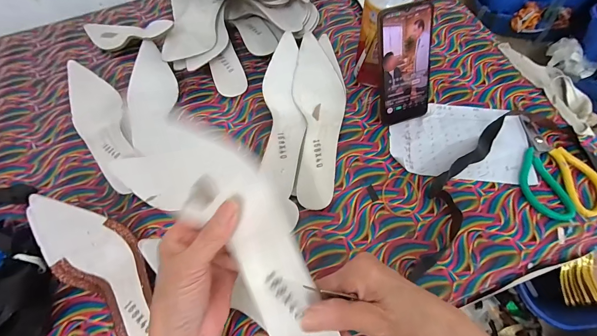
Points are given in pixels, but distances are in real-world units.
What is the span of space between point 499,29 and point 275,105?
1555 millimetres

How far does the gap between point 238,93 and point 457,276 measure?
16.95 inches

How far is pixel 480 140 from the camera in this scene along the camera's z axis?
0.434 m

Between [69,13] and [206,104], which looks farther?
[69,13]

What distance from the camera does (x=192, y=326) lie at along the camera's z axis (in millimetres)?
225

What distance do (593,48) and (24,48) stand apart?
1.846 meters

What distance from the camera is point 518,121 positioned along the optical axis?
0.453m

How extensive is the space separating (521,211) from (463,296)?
0.151m

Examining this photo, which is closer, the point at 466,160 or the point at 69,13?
the point at 466,160

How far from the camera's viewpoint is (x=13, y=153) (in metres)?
0.491

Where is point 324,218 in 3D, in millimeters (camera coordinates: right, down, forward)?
(37, 69, 402)

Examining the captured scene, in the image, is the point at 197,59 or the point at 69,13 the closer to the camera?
the point at 197,59

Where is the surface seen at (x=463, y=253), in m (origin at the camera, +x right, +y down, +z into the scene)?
(0.213, 0.111, 0.369)

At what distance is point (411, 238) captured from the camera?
0.382 m

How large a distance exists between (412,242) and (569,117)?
1.117ft

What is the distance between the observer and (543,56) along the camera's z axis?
4.143 ft

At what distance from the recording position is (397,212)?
1.306 feet

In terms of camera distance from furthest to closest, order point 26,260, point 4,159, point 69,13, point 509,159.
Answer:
point 69,13 → point 4,159 → point 509,159 → point 26,260

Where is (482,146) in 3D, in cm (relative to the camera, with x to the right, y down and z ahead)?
(27.6, -3.2, 42.9)

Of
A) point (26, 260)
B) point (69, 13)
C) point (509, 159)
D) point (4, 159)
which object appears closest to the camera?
point (26, 260)

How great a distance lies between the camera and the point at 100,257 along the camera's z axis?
1.231 feet

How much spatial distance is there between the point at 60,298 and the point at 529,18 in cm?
186.3

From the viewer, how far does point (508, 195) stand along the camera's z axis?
1.324 ft
